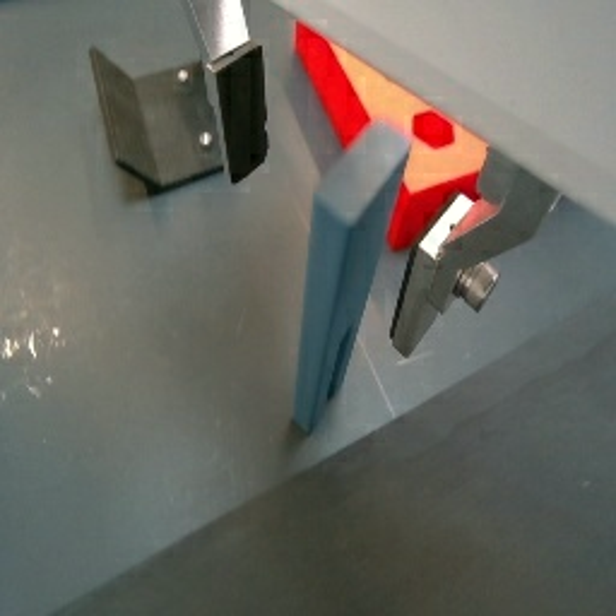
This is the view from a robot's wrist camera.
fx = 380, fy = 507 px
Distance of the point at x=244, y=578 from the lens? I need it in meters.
The point at x=244, y=578 sits about 0.167m away.

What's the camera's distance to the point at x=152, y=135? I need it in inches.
Roughly 13.1in from the viewpoint.

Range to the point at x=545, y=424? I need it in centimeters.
18.9cm or so.

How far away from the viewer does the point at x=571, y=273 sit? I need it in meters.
0.304m, roughly.

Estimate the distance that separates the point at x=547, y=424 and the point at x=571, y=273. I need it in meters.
Just about 0.165m.

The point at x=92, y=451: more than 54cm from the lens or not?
nope

